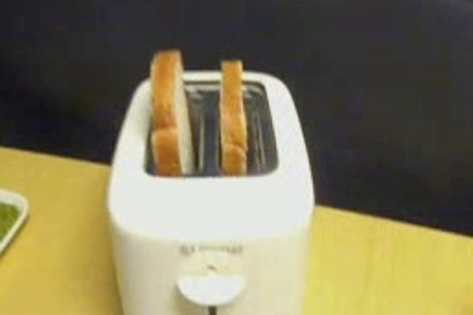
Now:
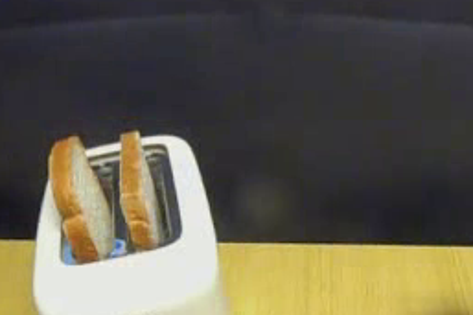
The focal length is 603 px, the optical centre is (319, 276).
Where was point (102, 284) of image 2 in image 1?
[183, 202]
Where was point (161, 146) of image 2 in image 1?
[258, 84]
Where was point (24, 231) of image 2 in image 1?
[91, 147]
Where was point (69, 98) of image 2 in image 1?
[165, 24]
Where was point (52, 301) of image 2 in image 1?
[125, 210]
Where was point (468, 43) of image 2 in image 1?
out of view
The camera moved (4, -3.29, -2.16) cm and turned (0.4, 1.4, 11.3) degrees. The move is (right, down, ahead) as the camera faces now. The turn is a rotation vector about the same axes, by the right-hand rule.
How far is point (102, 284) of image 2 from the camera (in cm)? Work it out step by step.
In image 1: (183, 202)
Lens distortion: too large to triangulate
Estimated depth ≈ 35.6 cm
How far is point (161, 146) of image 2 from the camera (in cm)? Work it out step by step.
In image 1: (258, 84)
Lens distortion: too large to triangulate
Estimated depth ≈ 49.2 cm
